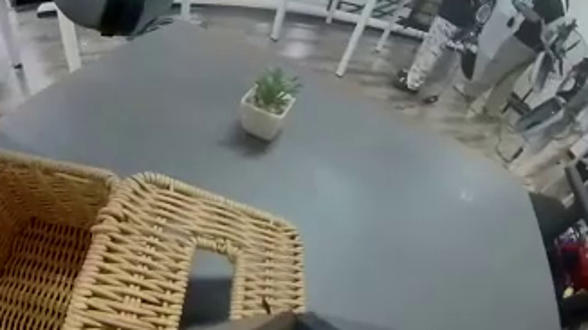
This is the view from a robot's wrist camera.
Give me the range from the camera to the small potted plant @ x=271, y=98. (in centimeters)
30.4 cm

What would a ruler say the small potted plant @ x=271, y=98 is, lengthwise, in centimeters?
8.3 cm

